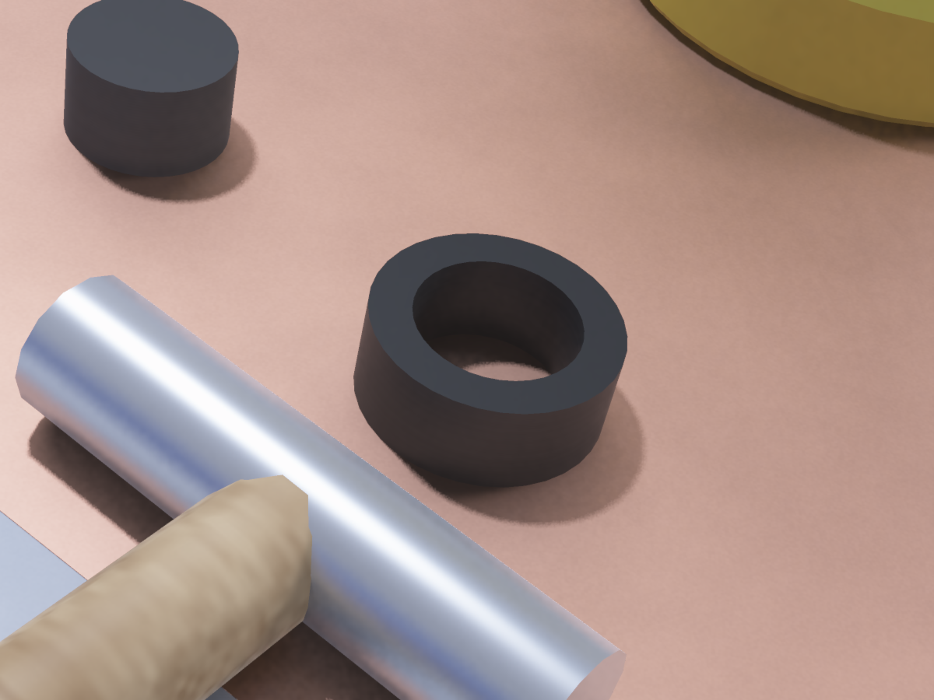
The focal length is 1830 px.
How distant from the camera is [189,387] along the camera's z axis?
0.296 metres

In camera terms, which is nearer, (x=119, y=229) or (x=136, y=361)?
(x=136, y=361)

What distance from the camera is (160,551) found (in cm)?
27.3

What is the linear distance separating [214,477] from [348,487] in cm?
2.2

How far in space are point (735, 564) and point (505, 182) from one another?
0.109 metres

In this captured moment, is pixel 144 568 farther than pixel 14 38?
No

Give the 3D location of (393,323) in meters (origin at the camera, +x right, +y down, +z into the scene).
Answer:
(-0.013, -0.005, 0.328)

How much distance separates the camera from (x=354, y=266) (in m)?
0.366

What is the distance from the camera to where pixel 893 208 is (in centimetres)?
41.5

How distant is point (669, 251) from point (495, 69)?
0.226 ft

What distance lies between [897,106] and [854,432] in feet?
0.356

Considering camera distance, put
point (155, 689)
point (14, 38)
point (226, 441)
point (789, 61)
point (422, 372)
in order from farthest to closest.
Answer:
point (789, 61) → point (14, 38) → point (422, 372) → point (226, 441) → point (155, 689)

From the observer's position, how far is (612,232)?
1.277 feet

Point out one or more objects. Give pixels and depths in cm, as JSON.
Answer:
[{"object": "cylinder", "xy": [149, 85], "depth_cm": 36.2}]

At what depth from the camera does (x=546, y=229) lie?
38.6cm

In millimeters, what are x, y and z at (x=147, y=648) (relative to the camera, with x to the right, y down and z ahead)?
(-46, 43, 261)

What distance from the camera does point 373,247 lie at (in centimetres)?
37.2

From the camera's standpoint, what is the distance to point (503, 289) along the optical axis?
13.77 inches
